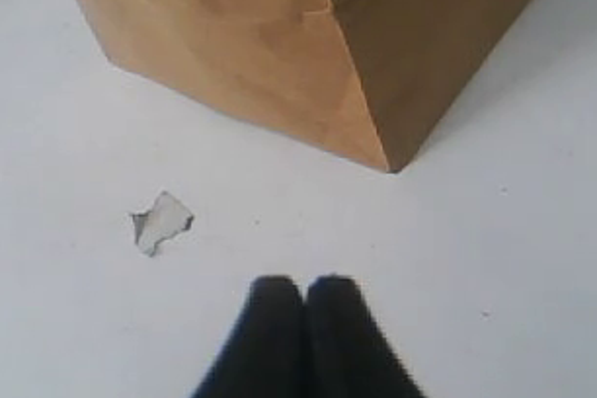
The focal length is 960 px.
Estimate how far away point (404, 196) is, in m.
0.304
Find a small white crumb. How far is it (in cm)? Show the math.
Pixel: (160, 221)
Edge pixels: (133, 241), (182, 204)
Size in the image = √((182 − 133)² + (241 − 204)²) = 61 px
Actual size ≈ 2.0 cm
Depth = focal length × actual size ÷ size in the image = 960 × 2.0 ÷ 61 = 31.5 cm
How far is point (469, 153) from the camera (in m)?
0.310
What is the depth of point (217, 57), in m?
0.312
